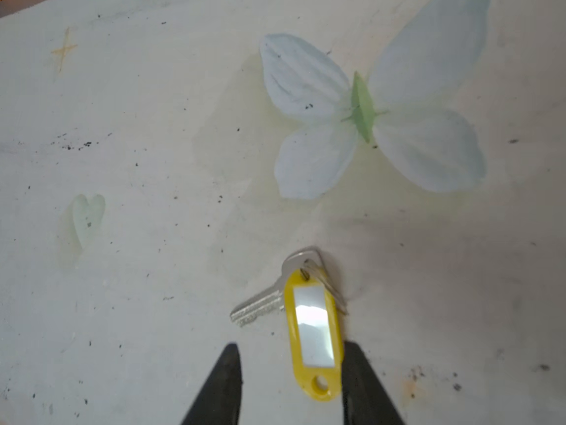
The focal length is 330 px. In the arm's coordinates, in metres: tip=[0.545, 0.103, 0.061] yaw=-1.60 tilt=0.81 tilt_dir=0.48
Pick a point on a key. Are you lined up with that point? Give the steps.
Key: pixel (265, 303)
Where the gripper would land if lowered straight down: (340, 326)
Gap right in the image ≈ -0.036 m
Gap up in the image ≈ 0.007 m
Image right, in the arm's axes = (cos(yaw), sin(yaw)) = (cos(-1.60), sin(-1.60)) = (-0.029, -1.000)
Image up, in the arm's axes = (-sin(yaw), cos(yaw)) = (1.000, -0.029)
Move = gap right × image right + gap up × image up = -0.036 × (-0.029, -1.000) + 0.007 × (1.000, -0.029) = (0.008, 0.036) m
New position = tip + move = (0.545, 0.103) + (0.008, 0.036) = (0.553, 0.139) m
Distance to move = √(0.008² + 0.036²) = 0.037 m
Lined up (within 0.02 m)? 0.037 ≥ 0.02, so no
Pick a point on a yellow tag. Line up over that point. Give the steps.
Yellow tag: pixel (307, 299)
Where the gripper would land if lowered straight down: (340, 326)
Gap right in the image ≈ -0.012 m
Gap up in the image ≈ 0.011 m
Image right, in the arm's axes = (cos(yaw), sin(yaw)) = (cos(-1.60), sin(-1.60)) = (-0.029, -1.000)
Image up, in the arm's axes = (-sin(yaw), cos(yaw)) = (1.000, -0.029)
Move = gap right × image right + gap up × image up = -0.012 × (-0.029, -1.000) + 0.011 × (1.000, -0.029) = (0.011, 0.012) m
New position = tip + move = (0.545, 0.103) + (0.011, 0.012) = (0.556, 0.115) m
Distance to move = √(0.011² + 0.012²) = 0.016 m
Already lined up (within 0.02 m)? 0.016 < 0.02, so yes
